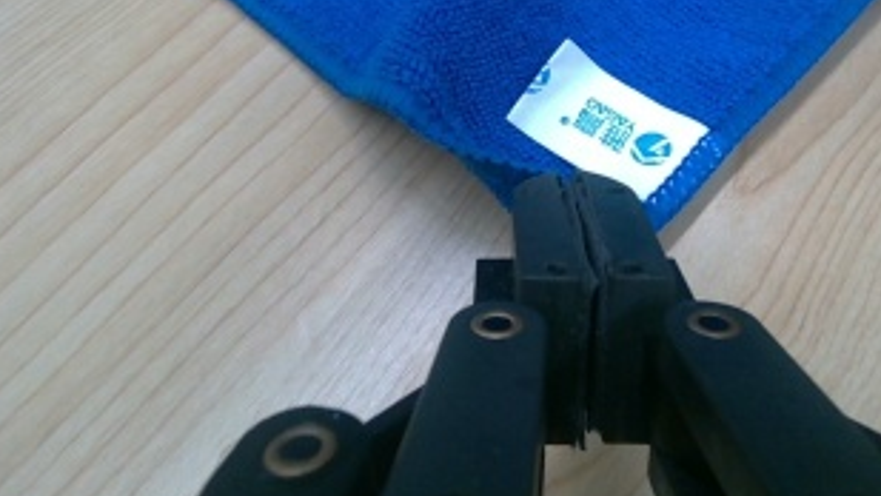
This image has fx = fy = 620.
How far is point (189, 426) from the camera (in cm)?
11.7
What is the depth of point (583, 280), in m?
0.077
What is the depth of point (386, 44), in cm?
14.4
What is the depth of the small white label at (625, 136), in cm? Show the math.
Actual size ≈ 3.6 cm
Opposite edges: (537, 80), (674, 168)
Size in the image = √((674 − 537)² + (168 − 80)²) = 163 px
Distance from the camera = focal length × actual size / size in the image = 620 × 3.6 / 163 = 13.7 cm
